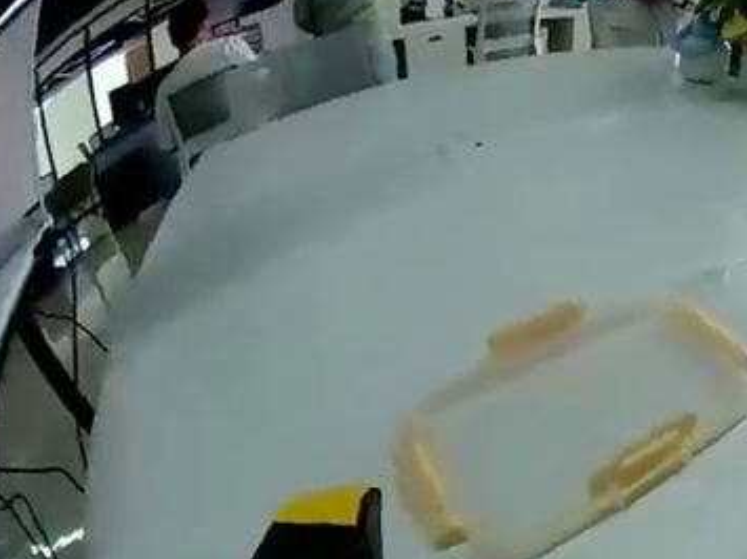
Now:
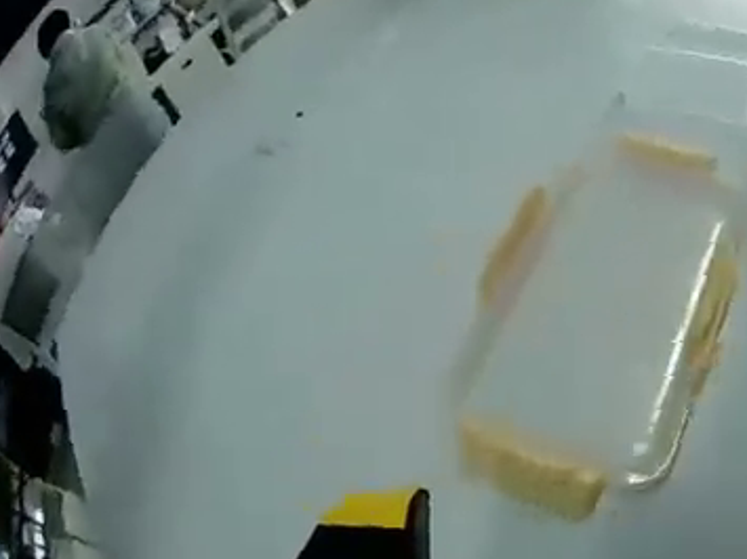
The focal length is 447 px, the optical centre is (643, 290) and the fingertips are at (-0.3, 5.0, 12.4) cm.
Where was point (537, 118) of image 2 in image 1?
[638, 254]
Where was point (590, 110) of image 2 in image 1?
[682, 269]
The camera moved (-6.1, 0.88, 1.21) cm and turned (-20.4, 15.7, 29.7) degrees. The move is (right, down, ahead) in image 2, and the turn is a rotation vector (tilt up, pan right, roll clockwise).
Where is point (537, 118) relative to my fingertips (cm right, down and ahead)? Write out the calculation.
In image 1: (638, 254)
Lens distortion: too large to triangulate
Depth: about 29.6 cm
Right of the camera: about -7.5 cm
Down from the camera: about -12.3 cm
From the fingertips = (right, down, depth) - fingertips = (-7.5, -12.3, 29.6) - (-0.3, 5.0, 12.4) = (-7.2, -17.3, 17.2) cm
Between the fingers? no
